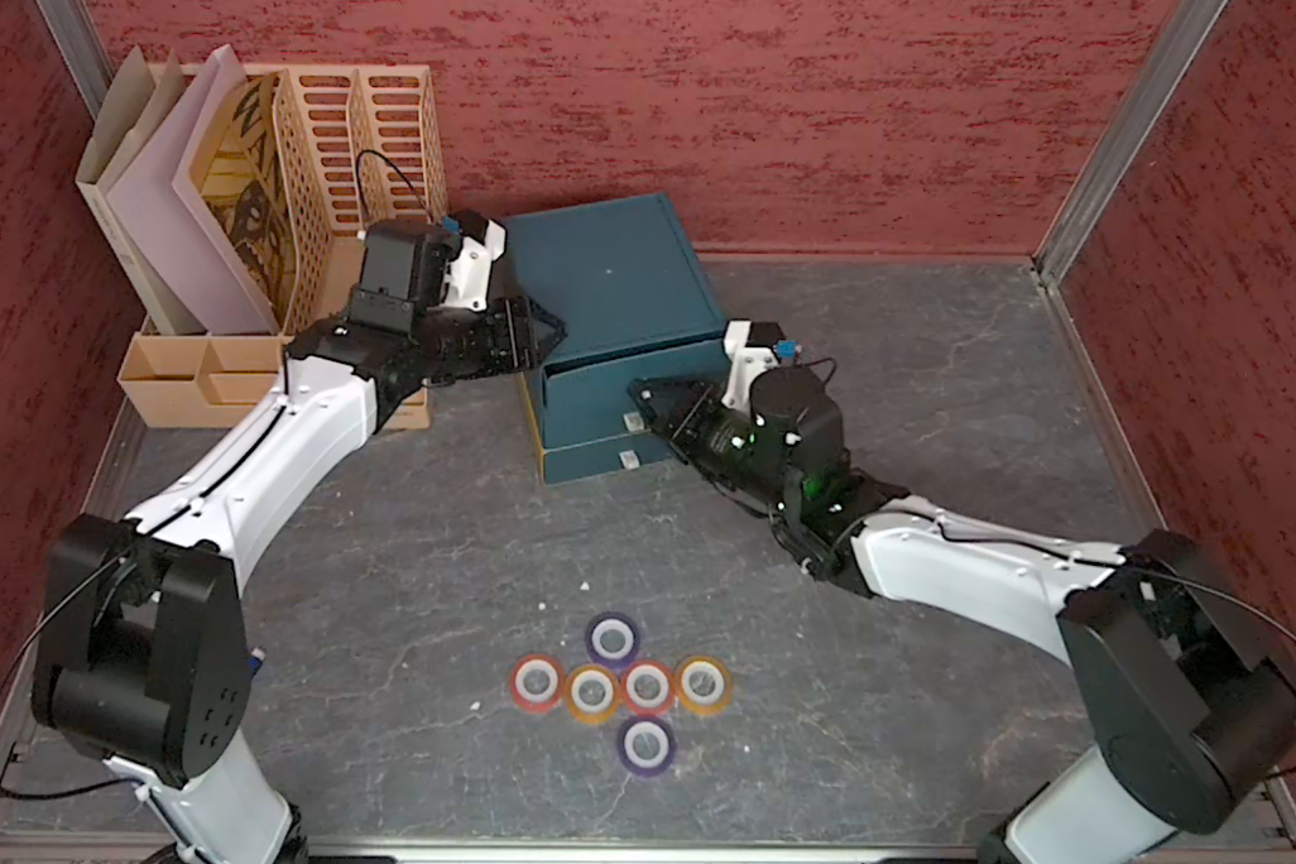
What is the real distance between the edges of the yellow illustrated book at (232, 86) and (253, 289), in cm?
22.4
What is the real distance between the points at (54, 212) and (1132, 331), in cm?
124.5
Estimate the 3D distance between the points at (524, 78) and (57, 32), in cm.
50.3
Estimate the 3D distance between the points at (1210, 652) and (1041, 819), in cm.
19.4
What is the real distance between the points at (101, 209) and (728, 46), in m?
0.676
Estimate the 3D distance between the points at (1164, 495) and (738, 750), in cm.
60.7
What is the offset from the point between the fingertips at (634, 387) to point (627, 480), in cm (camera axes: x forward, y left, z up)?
14.0, 0.0, -11.0
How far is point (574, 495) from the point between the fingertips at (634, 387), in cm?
19.0
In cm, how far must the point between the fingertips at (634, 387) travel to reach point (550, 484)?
19.3
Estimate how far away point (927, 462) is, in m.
1.046
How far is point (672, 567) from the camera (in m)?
0.955
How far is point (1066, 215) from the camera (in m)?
1.193
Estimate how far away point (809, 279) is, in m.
1.226
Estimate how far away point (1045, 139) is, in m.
1.128
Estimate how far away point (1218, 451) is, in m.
0.959
